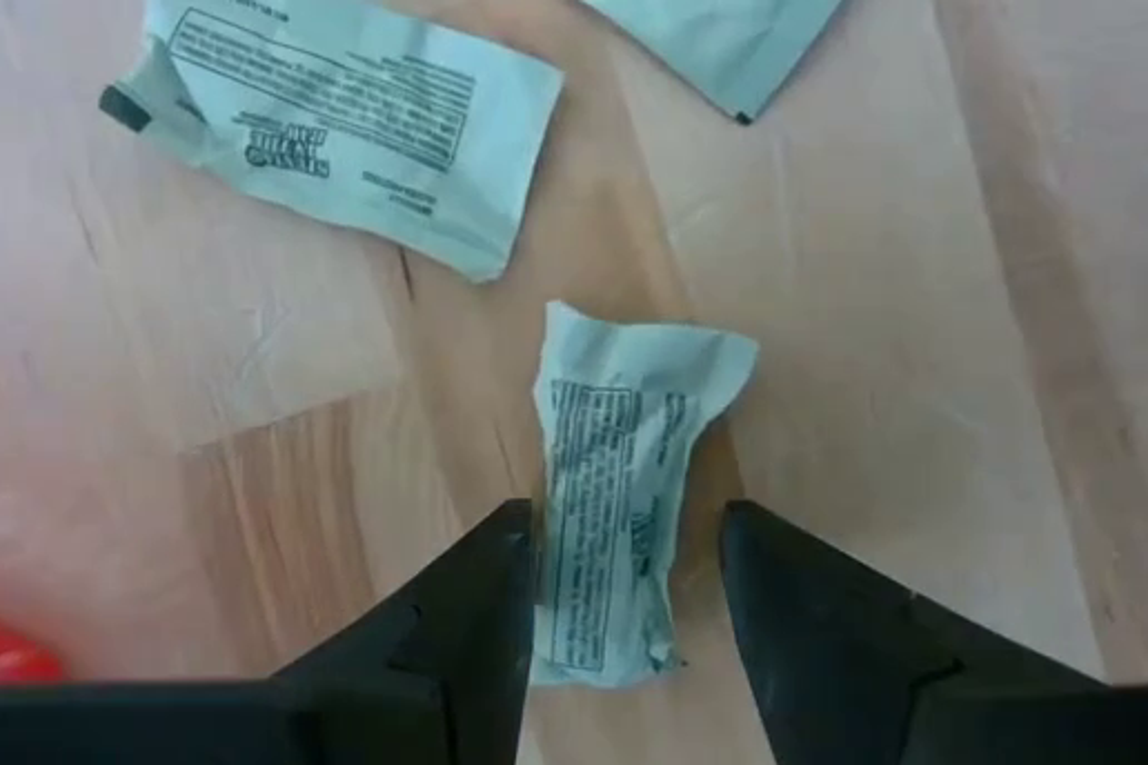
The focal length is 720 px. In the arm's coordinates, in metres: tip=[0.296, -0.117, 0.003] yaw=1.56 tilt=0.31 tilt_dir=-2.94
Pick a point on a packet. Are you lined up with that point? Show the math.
Packet: pixel (637, 381)
Where the gripper would land: (633, 532)
Error right in the picture ≈ 0.001 m
Error up in the picture ≈ 0.023 m
Picture right, in the arm's axes = (cos(yaw), sin(yaw)) = (cos(1.56), sin(1.56)) = (0.011, 1.000)
Picture up, in the arm's axes = (-sin(yaw), cos(yaw)) = (-1.000, 0.011)
Move = error right × picture right + error up × picture up = 0.001 × (0.011, 1.000) + 0.023 × (-1.000, 0.011) = (-0.023, 0.001) m
Target = tip + move = (0.296, -0.117) + (-0.023, 0.001) = (0.273, -0.116) m
Distance to move = √((-0.023)² + 0.001²) = 0.023 m
Lined up (within 0.02 m)? 0.023 ≥ 0.02, so no
